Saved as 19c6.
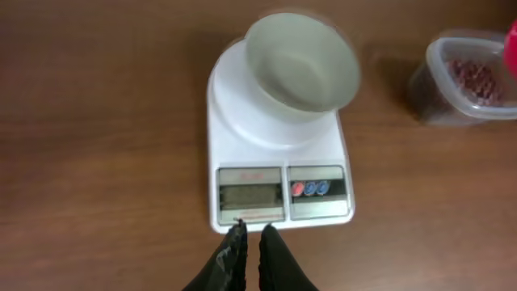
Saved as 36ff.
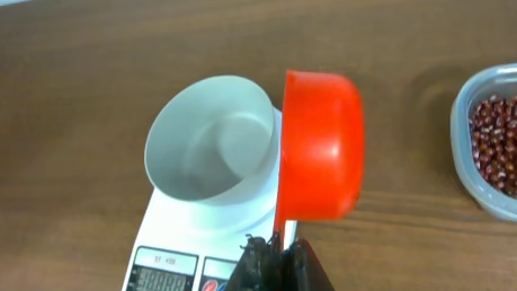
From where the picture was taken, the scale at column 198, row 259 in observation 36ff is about 33.4 cm away.
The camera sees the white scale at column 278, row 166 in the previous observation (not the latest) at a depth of 27.6 cm.
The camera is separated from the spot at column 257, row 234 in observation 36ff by 32.2 cm.
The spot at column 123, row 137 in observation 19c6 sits 27.1 cm from the camera.
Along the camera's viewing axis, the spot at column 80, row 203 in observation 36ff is 44.5 cm out.
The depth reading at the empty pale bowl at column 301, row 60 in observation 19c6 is 31.0 cm.
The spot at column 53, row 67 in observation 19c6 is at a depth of 28.2 cm.
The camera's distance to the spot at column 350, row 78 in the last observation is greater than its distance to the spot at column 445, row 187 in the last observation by 8.7 cm.
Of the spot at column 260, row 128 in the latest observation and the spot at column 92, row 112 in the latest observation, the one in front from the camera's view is the spot at column 260, row 128 in the latest observation.
